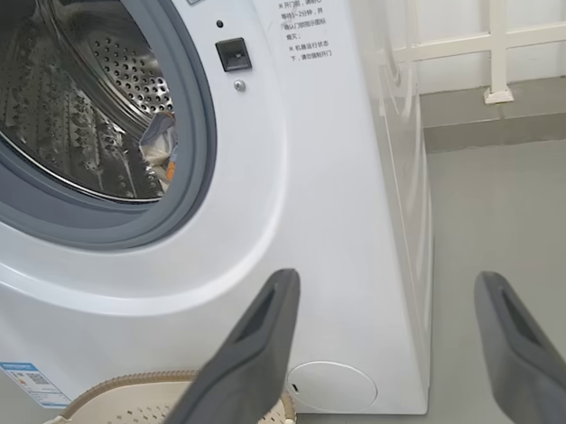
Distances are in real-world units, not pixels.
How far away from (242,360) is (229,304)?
401 millimetres

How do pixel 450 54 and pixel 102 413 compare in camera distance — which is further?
pixel 450 54

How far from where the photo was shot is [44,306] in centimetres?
55.2

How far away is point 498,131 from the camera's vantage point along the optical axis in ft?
3.057

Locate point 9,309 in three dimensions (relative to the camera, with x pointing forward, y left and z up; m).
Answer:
(0.576, 0.311, -0.113)

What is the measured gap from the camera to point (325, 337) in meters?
0.458

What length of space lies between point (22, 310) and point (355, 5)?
1.670 ft

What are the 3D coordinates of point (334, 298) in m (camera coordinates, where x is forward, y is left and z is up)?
(0.422, -0.049, -0.082)

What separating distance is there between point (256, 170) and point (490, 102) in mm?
810

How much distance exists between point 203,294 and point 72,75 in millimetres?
352

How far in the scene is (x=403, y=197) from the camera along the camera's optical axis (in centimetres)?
40.2

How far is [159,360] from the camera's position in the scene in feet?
1.841

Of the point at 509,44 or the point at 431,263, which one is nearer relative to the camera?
the point at 431,263

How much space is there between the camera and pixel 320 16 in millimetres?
278

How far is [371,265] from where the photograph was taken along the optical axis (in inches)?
15.16

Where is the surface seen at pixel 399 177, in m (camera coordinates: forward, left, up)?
(0.390, -0.104, 0.031)

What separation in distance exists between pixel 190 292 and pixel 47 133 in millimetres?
260

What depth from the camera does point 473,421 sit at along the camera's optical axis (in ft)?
1.612

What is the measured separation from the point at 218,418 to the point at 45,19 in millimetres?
674

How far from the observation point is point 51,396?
68.9 cm

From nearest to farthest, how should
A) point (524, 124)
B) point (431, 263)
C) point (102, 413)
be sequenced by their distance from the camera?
point (102, 413) < point (431, 263) < point (524, 124)

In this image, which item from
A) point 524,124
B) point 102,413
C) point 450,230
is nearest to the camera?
point 102,413

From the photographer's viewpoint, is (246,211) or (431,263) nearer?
(246,211)
